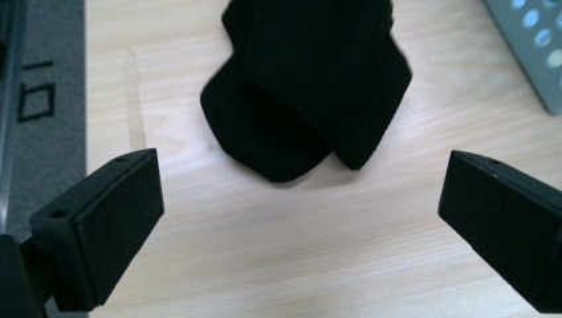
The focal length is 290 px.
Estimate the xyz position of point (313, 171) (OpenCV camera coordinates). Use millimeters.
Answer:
(19, 7, 173)

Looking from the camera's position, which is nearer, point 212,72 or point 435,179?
point 435,179

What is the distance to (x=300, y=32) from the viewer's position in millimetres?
147

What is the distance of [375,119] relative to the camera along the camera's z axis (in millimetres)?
163

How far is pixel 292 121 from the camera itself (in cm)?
17.4

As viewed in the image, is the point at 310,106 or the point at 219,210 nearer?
the point at 310,106

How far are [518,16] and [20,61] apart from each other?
51.24 inches

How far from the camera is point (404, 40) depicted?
20.0 centimetres

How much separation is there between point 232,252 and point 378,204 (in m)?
0.087

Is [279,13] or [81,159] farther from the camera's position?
[81,159]

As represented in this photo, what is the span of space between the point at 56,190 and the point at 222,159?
35.39 inches

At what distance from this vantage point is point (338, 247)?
0.524 feet

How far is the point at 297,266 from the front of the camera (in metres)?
0.157

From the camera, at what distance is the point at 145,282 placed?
15.5 cm

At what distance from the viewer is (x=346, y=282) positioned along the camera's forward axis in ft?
0.506

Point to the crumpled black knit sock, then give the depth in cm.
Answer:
(312, 93), 14.3 cm

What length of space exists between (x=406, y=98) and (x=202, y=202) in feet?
0.473

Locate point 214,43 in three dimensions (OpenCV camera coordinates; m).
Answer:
(-0.047, -0.081, 0.201)
